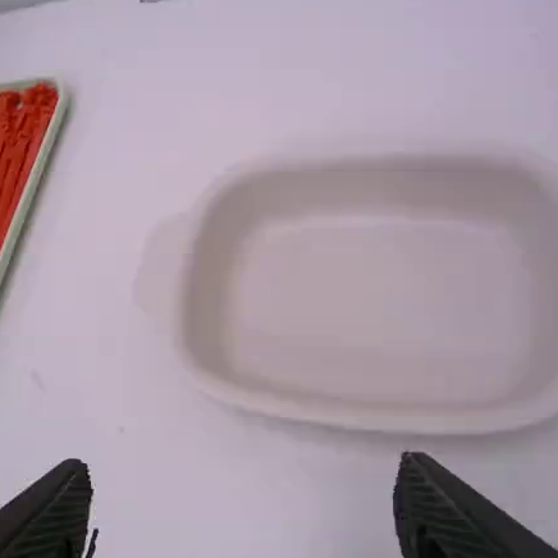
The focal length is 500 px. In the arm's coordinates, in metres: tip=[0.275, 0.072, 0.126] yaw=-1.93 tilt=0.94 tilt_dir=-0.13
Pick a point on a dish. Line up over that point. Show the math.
Dish: at (380, 296)
Spot straight below the gripper: (350, 517)
Error right in the picture ≈ 0.028 m
Error up in the picture ≈ 0.111 m
Picture right, in the arm's axes = (cos(yaw), sin(yaw)) = (cos(-1.93), sin(-1.93)) = (-0.352, -0.936)
Picture up, in the arm's axes = (-sin(yaw), cos(yaw)) = (0.936, -0.352)
Move = error right * picture right + error up * picture up = 0.028 * (-0.352, -0.936) + 0.111 * (0.936, -0.352) = (0.094, -0.065) m
Goal = tip + move = (0.275, 0.072) + (0.094, -0.065) = (0.369, 0.007) m
Length of the move = sqrt(0.094^2 + (-0.065)^2) = 0.114 m
Lined up to begin with (within 0.02 m)? 0.114 >= 0.02, so no
